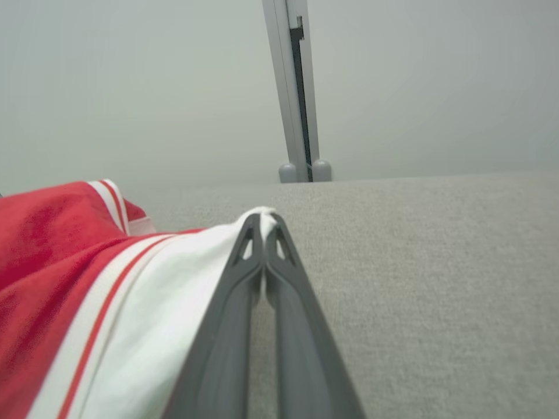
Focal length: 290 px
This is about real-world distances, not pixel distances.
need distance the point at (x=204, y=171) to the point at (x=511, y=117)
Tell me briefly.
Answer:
It's about 0.579m.
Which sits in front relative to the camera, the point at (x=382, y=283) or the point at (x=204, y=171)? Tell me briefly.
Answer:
It looks like the point at (x=382, y=283) is nearer.
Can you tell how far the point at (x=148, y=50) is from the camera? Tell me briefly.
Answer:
The depth is 0.507m.
